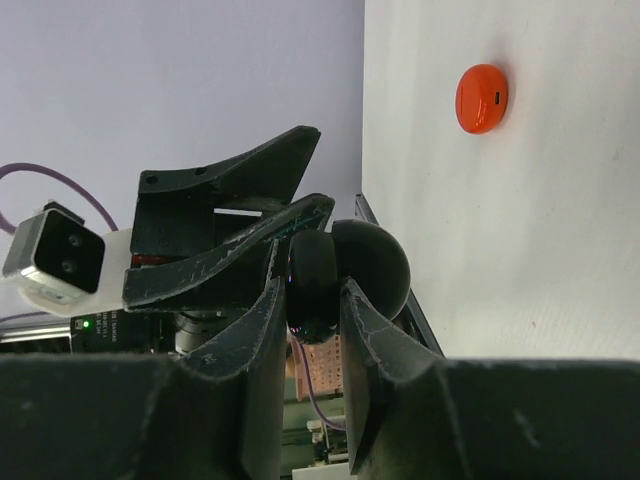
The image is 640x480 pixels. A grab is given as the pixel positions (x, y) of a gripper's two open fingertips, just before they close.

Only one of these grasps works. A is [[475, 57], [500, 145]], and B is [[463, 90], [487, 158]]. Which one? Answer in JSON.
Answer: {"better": "A", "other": "slips"}

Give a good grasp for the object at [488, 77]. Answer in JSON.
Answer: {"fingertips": [[484, 148], [491, 47]]}

